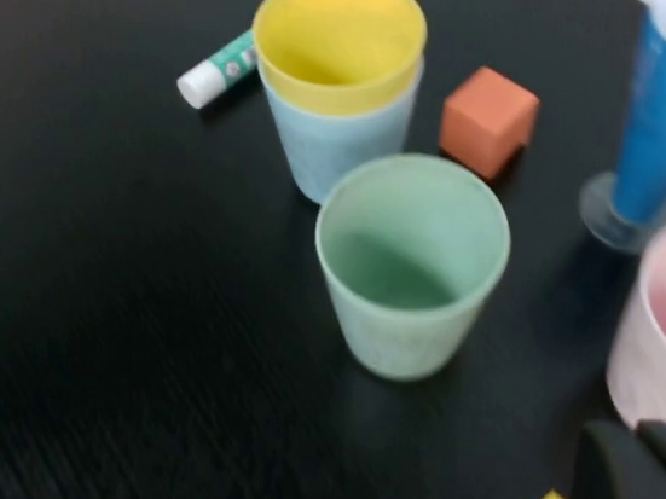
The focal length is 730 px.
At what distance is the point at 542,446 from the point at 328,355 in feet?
0.386

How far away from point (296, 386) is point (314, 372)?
0.012 meters

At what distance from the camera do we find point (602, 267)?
1.388ft

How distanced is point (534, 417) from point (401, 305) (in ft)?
0.301

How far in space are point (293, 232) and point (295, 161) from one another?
45 millimetres

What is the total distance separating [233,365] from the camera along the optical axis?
0.390 meters

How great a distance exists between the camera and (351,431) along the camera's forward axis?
1.210 feet

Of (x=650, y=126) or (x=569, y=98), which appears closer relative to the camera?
(x=650, y=126)

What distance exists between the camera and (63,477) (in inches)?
14.09

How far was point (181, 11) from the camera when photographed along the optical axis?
549 millimetres

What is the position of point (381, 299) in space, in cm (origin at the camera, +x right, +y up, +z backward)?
(2.7, -2.7, -40.2)

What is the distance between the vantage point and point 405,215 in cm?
36.2

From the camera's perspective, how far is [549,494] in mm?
348

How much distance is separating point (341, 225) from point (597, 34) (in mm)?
298

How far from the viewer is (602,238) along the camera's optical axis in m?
0.429

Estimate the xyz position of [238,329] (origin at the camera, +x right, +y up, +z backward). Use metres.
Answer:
(-0.052, -0.044, -0.402)

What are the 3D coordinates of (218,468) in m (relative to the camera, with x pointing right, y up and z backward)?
(-0.057, -0.108, -0.359)

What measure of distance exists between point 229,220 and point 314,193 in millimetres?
55

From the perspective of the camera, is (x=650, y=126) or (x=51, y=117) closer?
(x=650, y=126)

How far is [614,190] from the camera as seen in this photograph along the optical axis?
16.47 inches
